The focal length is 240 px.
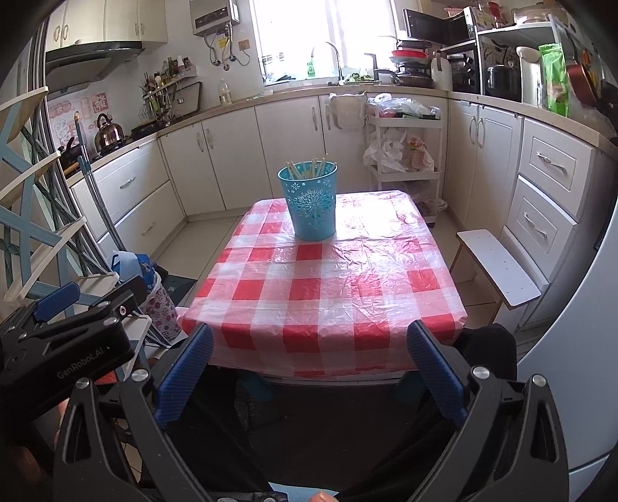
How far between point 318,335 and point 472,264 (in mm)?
865

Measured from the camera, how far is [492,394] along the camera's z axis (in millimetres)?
52

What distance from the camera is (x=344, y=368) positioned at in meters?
0.38

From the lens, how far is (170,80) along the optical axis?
4.169 feet

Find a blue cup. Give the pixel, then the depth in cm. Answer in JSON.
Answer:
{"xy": [312, 204], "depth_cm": 48.8}

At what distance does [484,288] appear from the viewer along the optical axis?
86.4 centimetres

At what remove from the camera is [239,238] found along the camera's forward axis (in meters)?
0.60

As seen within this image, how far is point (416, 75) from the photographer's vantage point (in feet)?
3.22

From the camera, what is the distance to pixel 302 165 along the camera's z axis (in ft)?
1.79

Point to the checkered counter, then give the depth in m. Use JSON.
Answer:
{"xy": [347, 285], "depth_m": 0.427}

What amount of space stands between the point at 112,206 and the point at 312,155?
3.951ft

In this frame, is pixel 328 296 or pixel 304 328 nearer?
pixel 304 328

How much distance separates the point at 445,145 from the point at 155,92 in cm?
221.2

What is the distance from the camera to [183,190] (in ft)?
5.00

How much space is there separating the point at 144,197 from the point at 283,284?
4.381 ft

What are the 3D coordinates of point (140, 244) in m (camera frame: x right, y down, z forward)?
(-1.051, -0.090, 1.199)

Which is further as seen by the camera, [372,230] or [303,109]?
[303,109]

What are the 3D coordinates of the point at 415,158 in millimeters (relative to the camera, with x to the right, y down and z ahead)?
(563, -536, 1110)

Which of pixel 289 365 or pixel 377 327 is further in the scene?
pixel 289 365
